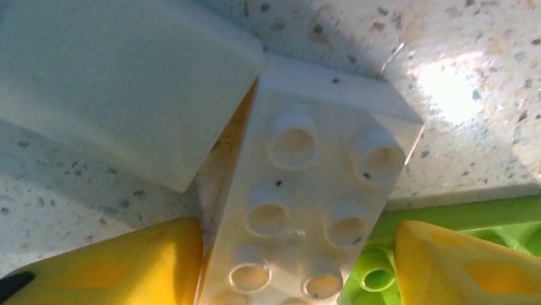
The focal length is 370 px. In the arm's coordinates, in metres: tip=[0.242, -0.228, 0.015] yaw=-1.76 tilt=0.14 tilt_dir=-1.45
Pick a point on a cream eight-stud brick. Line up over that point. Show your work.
Cream eight-stud brick: pixel (312, 199)
Spot straight below the gripper: (297, 239)
Offset right in the picture ≈ 0.001 m
Offset up in the picture ≈ 0.023 m
Picture right, in the arm's axes = (cos(yaw), sin(yaw)) = (cos(-1.76), sin(-1.76)) = (-0.188, -0.982)
Picture up, in the arm's axes = (-sin(yaw), cos(yaw)) = (0.982, -0.188)
Move = offset right * picture right + offset up * picture up = 0.001 * (-0.188, -0.982) + 0.023 * (0.982, -0.188) = (0.022, -0.005) m
Goal = tip + move = (0.242, -0.228) + (0.022, -0.005) = (0.264, -0.233) m
Length of the move = sqrt(0.022^2 + (-0.005)^2) = 0.023 m
Lined up before the move (within 0.02 m)? 0.023 >= 0.02, so no
